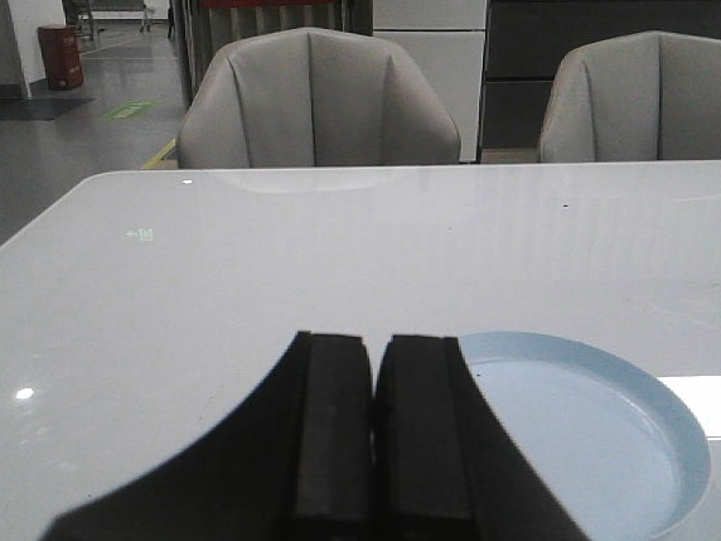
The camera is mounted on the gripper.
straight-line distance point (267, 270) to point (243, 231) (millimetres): 106
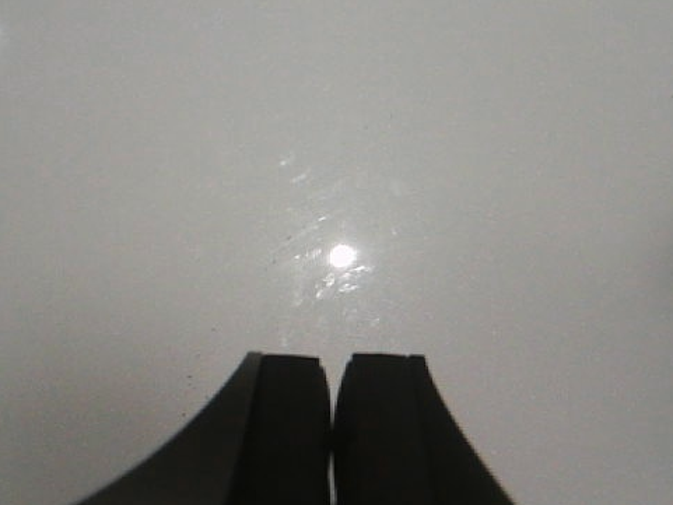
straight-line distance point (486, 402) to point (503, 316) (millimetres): 48
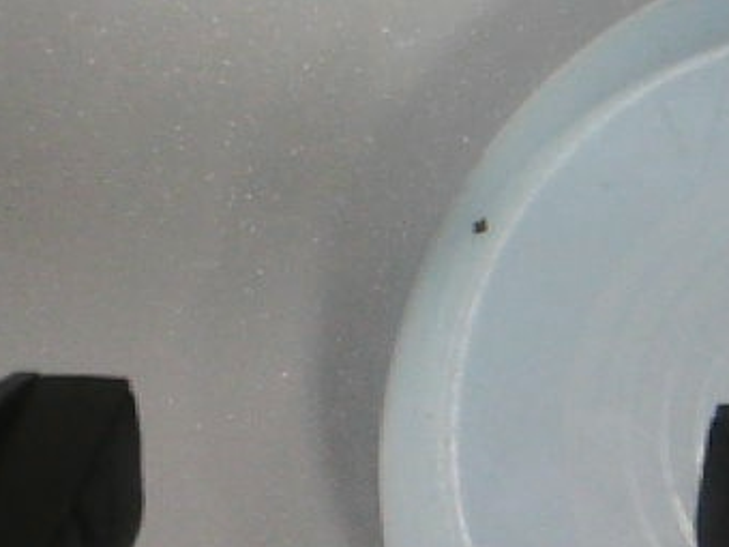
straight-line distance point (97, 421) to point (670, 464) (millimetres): 138
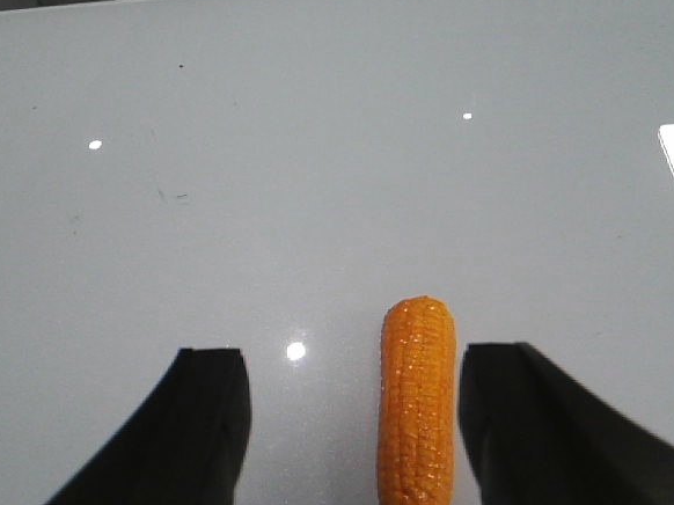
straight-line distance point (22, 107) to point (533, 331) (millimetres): 585
